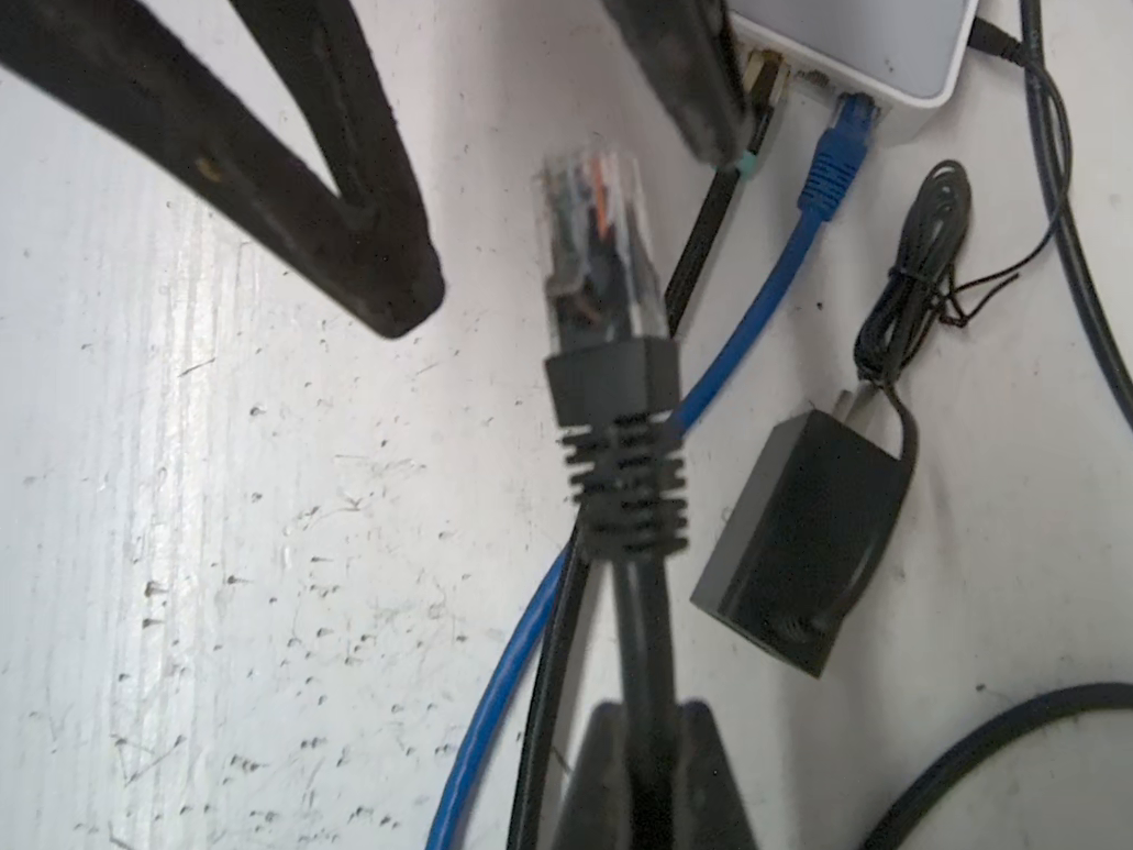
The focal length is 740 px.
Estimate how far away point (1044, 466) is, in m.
0.21
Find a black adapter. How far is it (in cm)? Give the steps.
Location: (812, 520)
Opposite edges: (750, 640), (858, 433)
Apparent size = sqrt((858 - 750)**2 + (640 - 433)**2) = 233 px
Physical size ~ 4.8 cm
Distance from the camera = focal length * physical size / apparent size = 740 * 4.8 / 233 = 15.2 cm
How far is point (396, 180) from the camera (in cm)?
10.6
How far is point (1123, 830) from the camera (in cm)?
19.0
